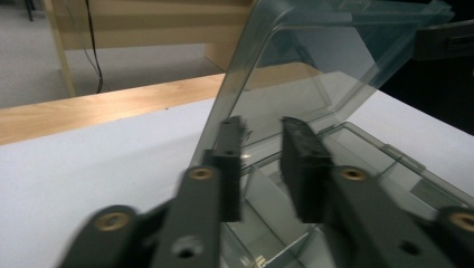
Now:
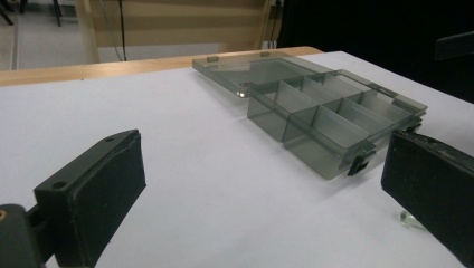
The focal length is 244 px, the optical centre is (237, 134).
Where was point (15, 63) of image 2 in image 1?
out of view
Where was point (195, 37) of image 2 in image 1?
[176, 37]
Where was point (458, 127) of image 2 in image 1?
out of view
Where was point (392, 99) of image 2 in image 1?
[424, 181]
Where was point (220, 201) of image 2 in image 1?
out of view
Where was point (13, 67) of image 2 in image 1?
out of view
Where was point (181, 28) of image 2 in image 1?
[160, 28]
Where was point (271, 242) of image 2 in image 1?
out of view
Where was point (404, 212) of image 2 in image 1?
out of view
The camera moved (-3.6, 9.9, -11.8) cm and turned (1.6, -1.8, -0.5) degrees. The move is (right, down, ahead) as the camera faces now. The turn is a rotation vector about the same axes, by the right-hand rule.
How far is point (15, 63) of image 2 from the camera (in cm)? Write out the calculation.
In image 1: out of view, so can't triangulate
Depth ≈ 177.4 cm
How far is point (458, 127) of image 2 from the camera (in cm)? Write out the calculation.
In image 1: out of view, so can't triangulate
Depth ≈ 36.9 cm
